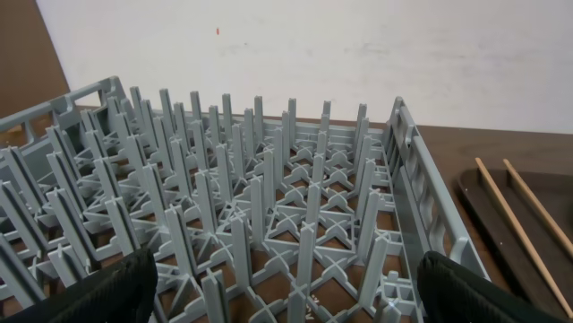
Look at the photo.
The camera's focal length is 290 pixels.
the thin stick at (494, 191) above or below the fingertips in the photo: above
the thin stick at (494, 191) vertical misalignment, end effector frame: 12.8 cm down
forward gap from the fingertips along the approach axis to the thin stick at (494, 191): 25.2 cm
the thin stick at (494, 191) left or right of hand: right
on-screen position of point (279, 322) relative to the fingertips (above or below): below
